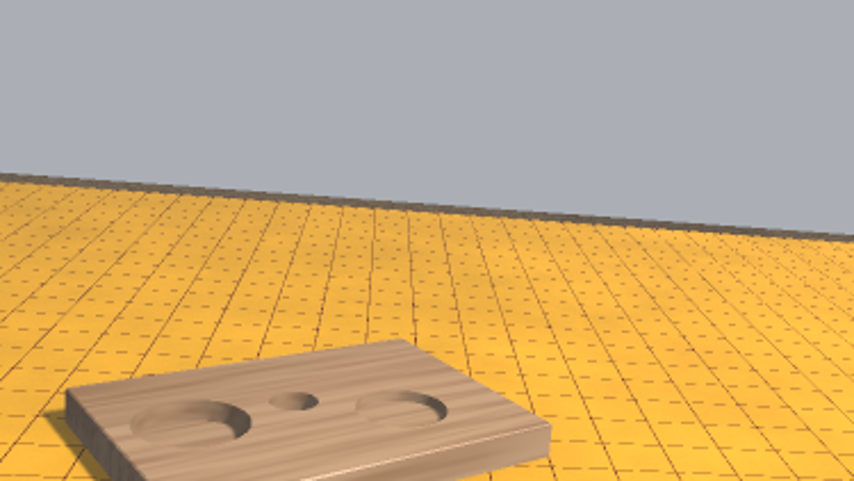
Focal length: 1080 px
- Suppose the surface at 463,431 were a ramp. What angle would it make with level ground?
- Approximately 2°
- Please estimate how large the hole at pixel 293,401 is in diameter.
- Approximately 0.6 inches
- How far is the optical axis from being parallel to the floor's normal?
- Approximately 76°
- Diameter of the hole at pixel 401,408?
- Approximately 1.2 inches
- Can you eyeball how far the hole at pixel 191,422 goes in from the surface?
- Approximately 0.3 inches
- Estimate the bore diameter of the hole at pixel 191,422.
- Approximately 1.4 inches
